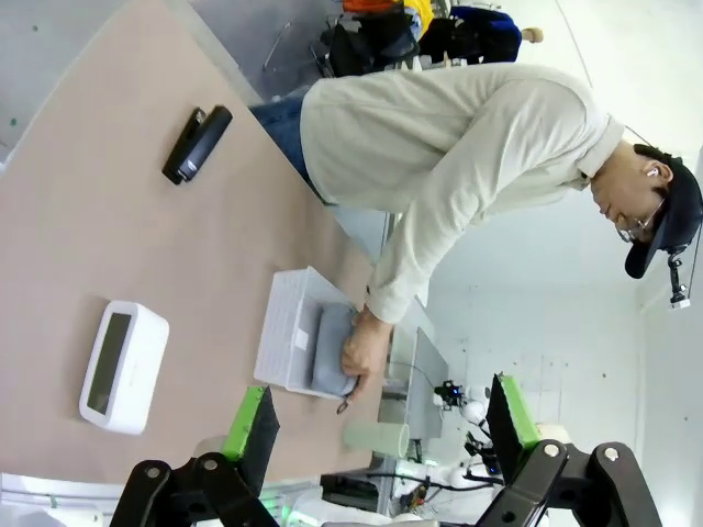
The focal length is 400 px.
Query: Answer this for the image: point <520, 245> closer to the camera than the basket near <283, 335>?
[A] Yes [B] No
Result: [B] No
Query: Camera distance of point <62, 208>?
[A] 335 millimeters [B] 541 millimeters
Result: [A] 335 millimeters
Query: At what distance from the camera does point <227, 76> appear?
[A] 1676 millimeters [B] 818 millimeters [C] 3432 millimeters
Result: [A] 1676 millimeters
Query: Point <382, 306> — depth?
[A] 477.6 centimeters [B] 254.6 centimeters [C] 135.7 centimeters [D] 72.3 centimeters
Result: [D] 72.3 centimeters
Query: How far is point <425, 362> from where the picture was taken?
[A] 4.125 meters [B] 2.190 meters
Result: [B] 2.190 meters
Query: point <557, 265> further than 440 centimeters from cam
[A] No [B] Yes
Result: [A] No
